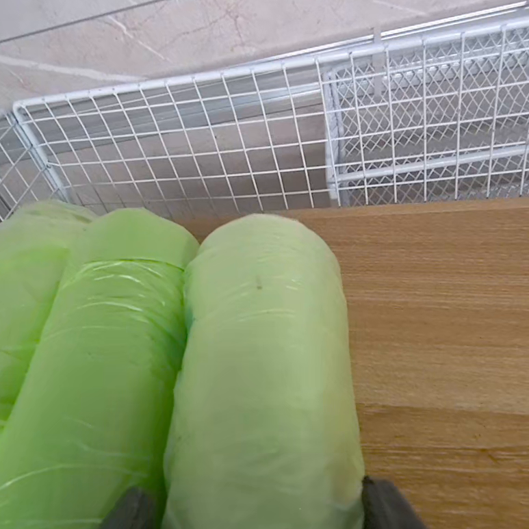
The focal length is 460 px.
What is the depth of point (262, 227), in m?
0.145
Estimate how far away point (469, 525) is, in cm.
12.0
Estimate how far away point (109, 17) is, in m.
0.322
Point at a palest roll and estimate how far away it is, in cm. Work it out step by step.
Position in the image: (261, 373)
Edge pixels: (166, 448), (360, 448)
Size in pixels = 360 - 166 = 194 px
Real size ~ 4.2 cm
Distance from the camera = focal length * real size / size in pixels = 460 * 4.2 / 194 = 10.0 cm
